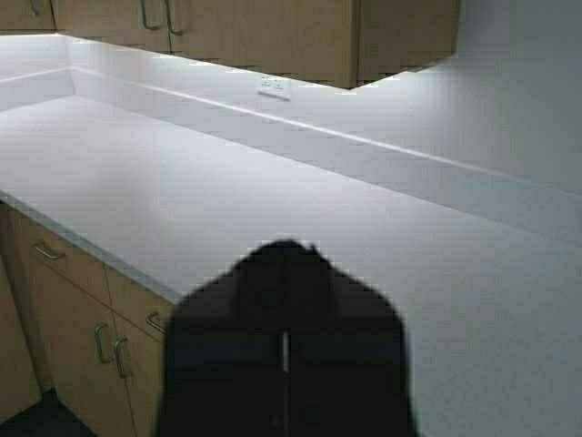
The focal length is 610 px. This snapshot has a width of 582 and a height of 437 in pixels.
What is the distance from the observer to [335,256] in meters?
1.05

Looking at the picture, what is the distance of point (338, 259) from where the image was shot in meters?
1.04
